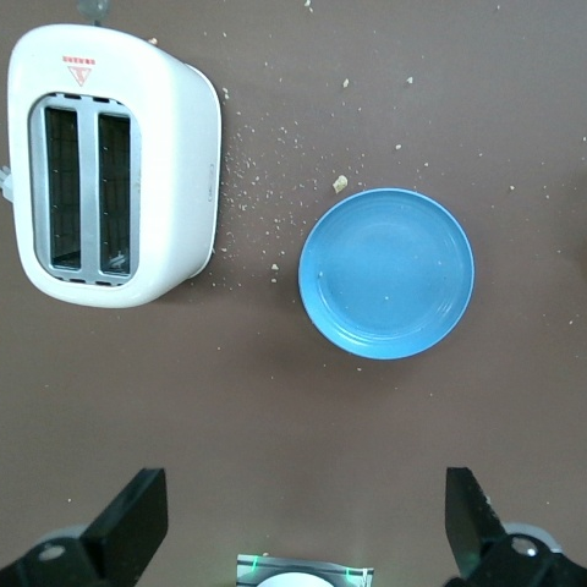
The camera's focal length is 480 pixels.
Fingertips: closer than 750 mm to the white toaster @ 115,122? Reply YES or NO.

YES.

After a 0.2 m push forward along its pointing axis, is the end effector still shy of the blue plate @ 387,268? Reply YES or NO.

YES.

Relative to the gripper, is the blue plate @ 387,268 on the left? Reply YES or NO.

NO.

